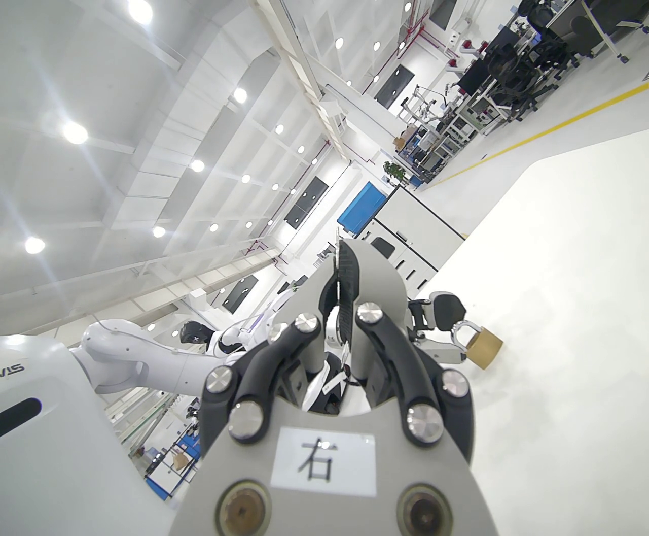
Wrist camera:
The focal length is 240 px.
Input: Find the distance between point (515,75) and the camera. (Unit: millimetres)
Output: 3444
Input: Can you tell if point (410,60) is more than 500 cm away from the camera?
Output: Yes.
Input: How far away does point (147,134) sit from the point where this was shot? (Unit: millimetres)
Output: 3165
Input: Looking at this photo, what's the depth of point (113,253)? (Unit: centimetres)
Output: 410.7
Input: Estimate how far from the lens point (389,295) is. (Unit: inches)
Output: 4.0
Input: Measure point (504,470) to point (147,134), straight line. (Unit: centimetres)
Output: 441.7
